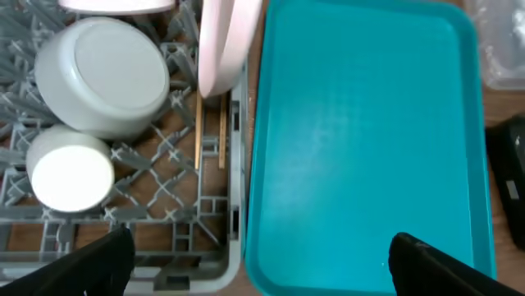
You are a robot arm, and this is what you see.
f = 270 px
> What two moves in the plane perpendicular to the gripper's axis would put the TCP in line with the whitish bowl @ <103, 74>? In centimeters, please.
Left: 14.0 centimeters; up: 2.9 centimeters
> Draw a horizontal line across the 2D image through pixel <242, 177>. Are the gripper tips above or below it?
Below
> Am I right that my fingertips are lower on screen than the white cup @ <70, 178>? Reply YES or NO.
YES
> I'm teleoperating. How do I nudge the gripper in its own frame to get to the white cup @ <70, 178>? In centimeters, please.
Left: 15.7 centimeters; down: 4.4 centimeters; forward: 11.1 centimeters
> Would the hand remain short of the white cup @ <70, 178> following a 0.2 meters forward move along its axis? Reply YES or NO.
NO
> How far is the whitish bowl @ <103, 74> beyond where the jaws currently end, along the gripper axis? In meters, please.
0.166 meters
